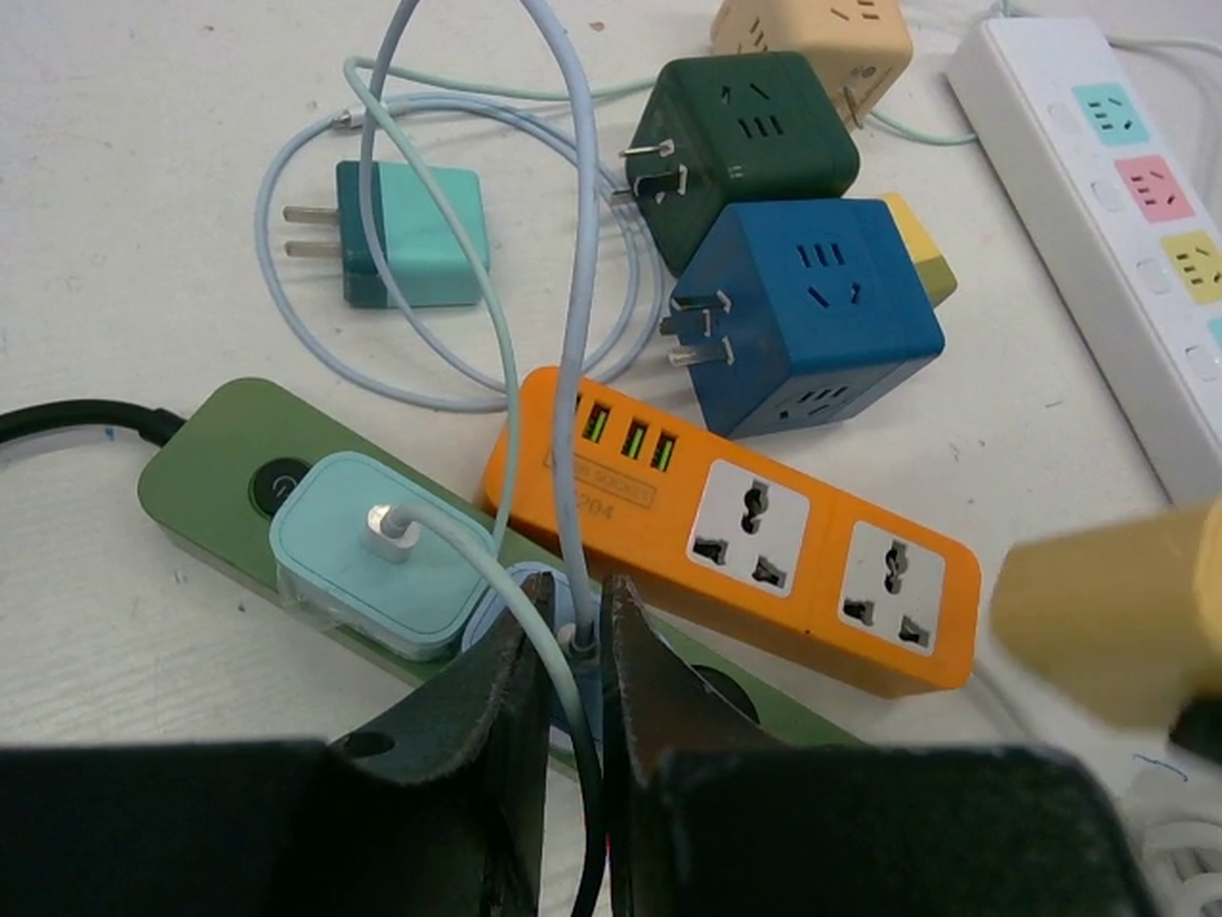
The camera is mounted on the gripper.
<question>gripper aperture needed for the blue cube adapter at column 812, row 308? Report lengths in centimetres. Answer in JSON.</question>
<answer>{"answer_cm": 7.6}</answer>
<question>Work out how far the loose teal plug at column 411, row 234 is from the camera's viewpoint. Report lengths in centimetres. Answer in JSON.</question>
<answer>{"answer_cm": 22.7}</answer>
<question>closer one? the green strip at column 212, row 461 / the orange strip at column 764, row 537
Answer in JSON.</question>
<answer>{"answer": "green strip"}</answer>
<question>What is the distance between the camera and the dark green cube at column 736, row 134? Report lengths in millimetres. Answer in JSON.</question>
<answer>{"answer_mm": 239}</answer>
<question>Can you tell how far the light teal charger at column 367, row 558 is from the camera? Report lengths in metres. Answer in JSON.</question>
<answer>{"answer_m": 0.147}</answer>
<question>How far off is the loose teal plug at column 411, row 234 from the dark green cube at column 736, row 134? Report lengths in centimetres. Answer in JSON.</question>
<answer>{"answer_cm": 10.8}</answer>
